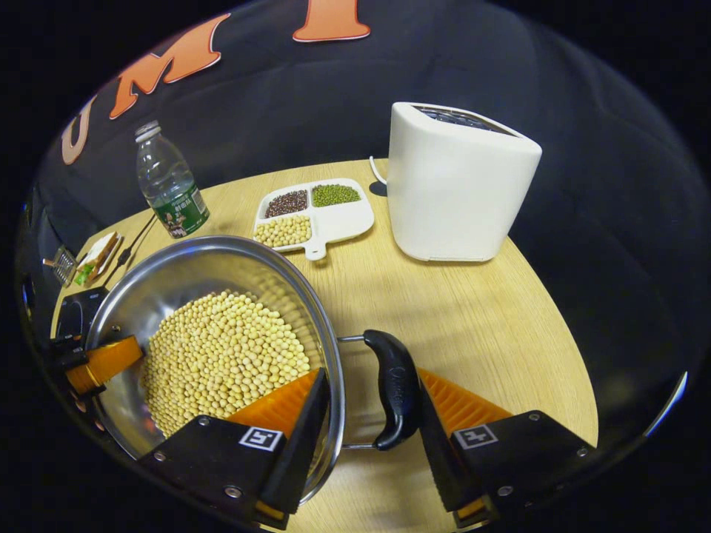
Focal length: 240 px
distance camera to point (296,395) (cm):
10.0
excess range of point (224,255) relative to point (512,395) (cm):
5.2
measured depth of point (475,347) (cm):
16.0
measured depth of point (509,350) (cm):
15.4
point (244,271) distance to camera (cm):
18.5
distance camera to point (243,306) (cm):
19.6
